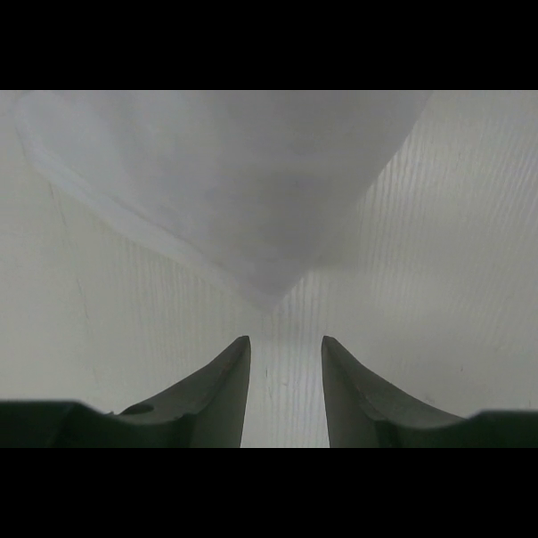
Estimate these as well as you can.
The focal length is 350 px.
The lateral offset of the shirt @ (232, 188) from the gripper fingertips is 1.1 in left.
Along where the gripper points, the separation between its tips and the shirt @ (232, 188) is 3.3 in.
